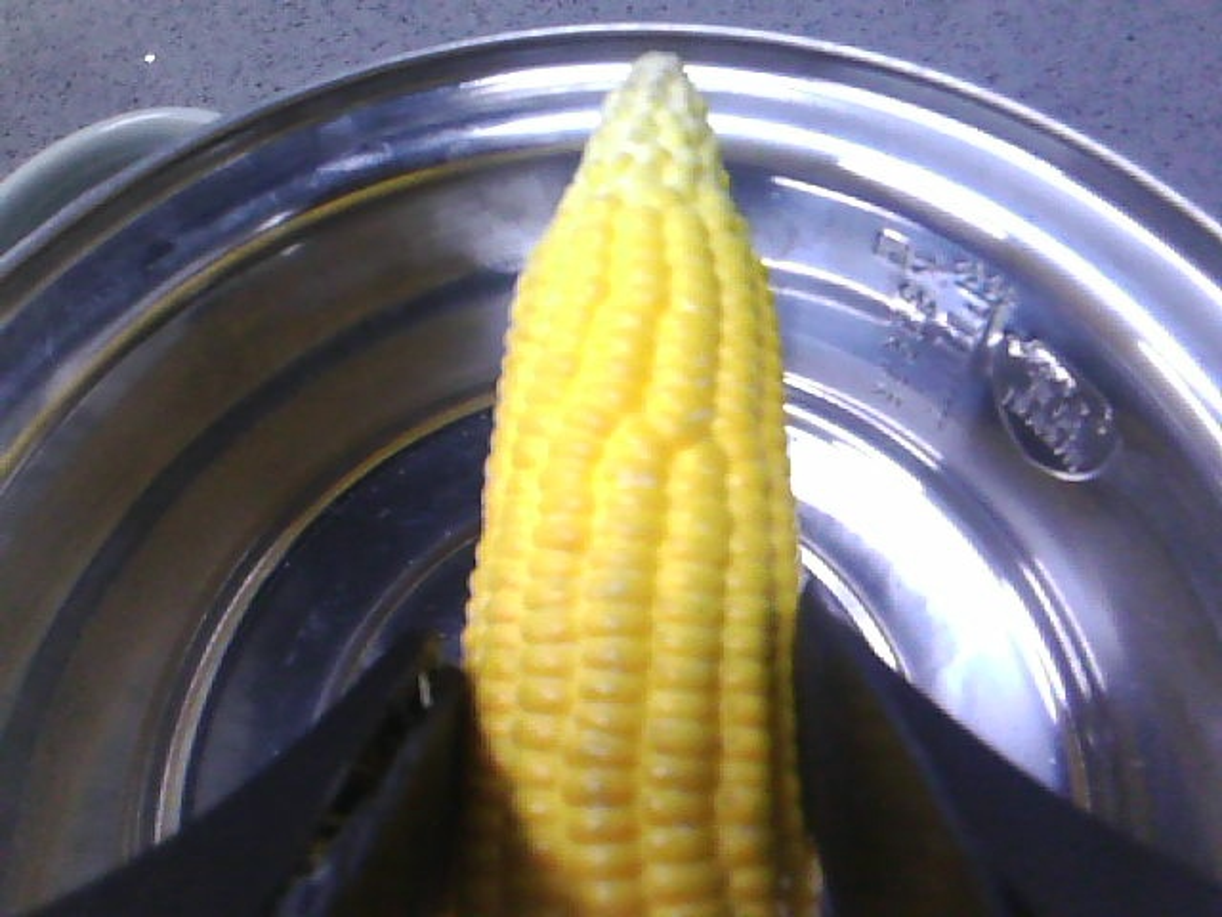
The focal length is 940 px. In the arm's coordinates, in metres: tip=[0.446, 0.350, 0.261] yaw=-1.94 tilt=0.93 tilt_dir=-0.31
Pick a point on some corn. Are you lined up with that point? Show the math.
Corn: pixel (634, 581)
Spot straight below the gripper: (629, 694)
Offset right in the picture ≈ 0.003 m
Offset up in the picture ≈ 0.006 m
Picture right, in the arm's axes = (cos(yaw), sin(yaw)) = (cos(-1.94), sin(-1.94)) = (-0.361, -0.933)
Picture up, in the arm's axes = (-sin(yaw), cos(yaw)) = (0.933, -0.361)
Move = offset right × picture right + offset up × picture up = 0.003 × (-0.361, -0.933) + 0.006 × (0.933, -0.361) = (0.005, -0.005) m
Goal = tip + move = (0.446, 0.350) + (0.005, -0.005) = (0.451, 0.345) m
Length of the move = √(0.005² + (-0.005)²) = 0.007 m
Lined up (within 0.02 m)? 0.007 < 0.02, so yes
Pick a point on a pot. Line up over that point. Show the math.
Pot: pixel (252, 335)
Spot straight below the gripper: (629, 694)
Offset right in the picture ≈ -0.072 m
Offset up in the picture ≈ 0.078 m
Picture right, in the arm's axes = (cos(yaw), sin(yaw)) = (cos(-1.94), sin(-1.94)) = (-0.361, -0.933)
Picture up, in the arm's axes = (-sin(yaw), cos(yaw)) = (0.933, -0.361)
Move = offset right × picture right + offset up × picture up = -0.072 × (-0.361, -0.933) + 0.078 × (0.933, -0.361) = (0.099, 0.039) m
Goal = tip + move = (0.446, 0.350) + (0.099, 0.039) = (0.545, 0.389) m
Length of the move = √(0.099² + 0.039²) = 0.106 m
Lined up before the move (within 0.02 m)? 0.106 ≥ 0.02, so no
